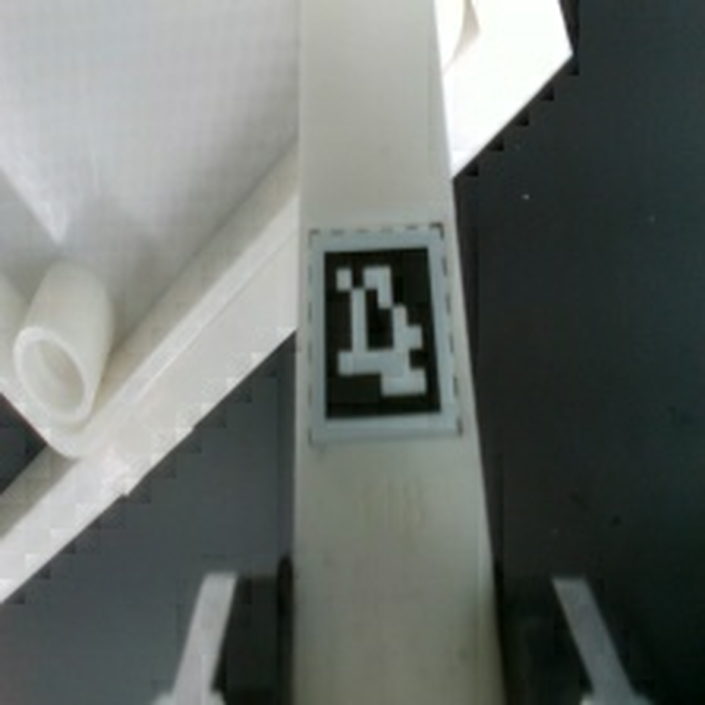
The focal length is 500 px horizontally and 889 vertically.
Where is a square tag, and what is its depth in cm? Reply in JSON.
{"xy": [382, 366], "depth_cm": 8.5}
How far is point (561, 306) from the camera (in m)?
0.23
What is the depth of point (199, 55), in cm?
18.4
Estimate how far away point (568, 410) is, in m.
0.26
